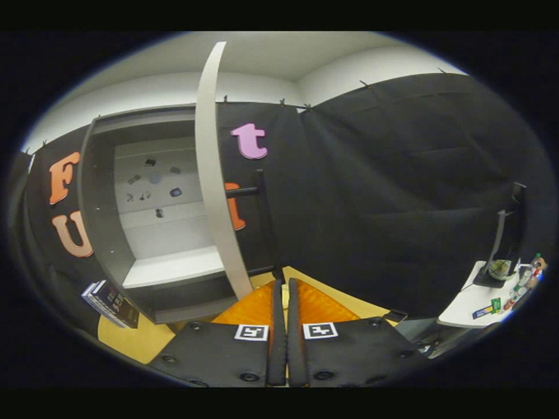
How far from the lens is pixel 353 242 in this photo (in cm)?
112.4

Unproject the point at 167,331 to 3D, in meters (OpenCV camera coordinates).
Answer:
(-0.413, 0.503, 0.463)

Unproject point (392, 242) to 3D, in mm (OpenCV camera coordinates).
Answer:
(638, 208, 933)

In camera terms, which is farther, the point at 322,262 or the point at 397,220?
the point at 322,262

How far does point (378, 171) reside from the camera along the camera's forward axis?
3.179 feet

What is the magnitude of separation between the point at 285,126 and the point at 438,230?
1.232 meters

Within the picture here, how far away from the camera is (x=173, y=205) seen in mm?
700

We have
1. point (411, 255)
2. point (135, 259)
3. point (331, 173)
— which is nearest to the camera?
point (135, 259)

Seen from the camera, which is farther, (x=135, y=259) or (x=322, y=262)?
(x=322, y=262)

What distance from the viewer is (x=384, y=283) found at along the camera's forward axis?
3.211 feet

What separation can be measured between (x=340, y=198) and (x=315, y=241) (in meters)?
0.378

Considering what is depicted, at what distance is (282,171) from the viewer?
1.221m

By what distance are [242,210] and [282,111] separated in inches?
35.65

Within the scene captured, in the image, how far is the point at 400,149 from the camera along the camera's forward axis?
837mm

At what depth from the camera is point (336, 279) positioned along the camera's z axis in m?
1.245

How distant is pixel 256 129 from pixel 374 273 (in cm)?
132.4

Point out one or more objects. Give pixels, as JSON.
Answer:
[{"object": "open cabinet door", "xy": [212, 174]}, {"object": "desk", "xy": [130, 340]}, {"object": "dark handle", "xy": [249, 190]}, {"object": "book", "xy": [110, 302]}]

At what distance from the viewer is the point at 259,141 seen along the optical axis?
1.182m
